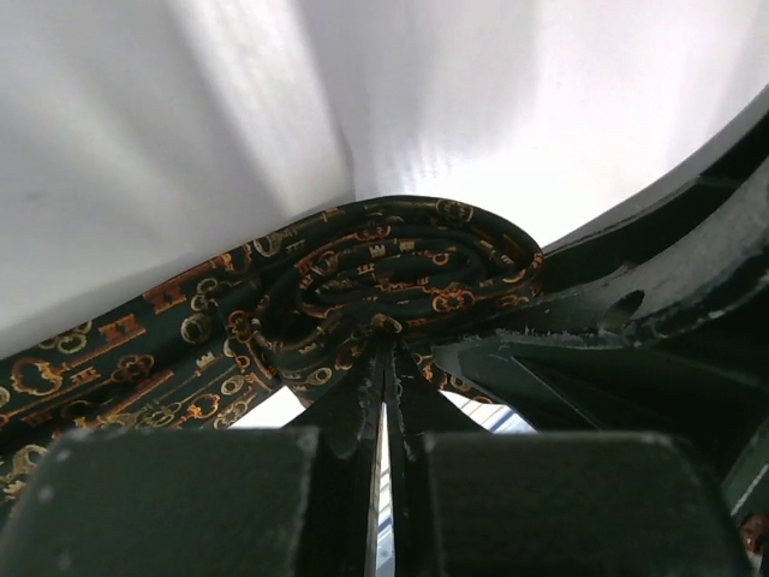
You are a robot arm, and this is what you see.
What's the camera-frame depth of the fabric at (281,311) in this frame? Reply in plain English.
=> I'd estimate 13.3 cm.
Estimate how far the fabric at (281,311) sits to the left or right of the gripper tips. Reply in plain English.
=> 2.8 cm to the left, approximately.
